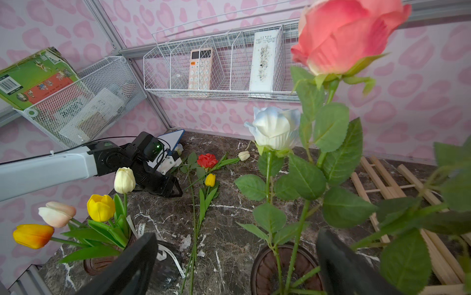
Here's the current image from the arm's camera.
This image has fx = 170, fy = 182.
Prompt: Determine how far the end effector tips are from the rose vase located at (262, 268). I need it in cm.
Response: 18.5 centimeters

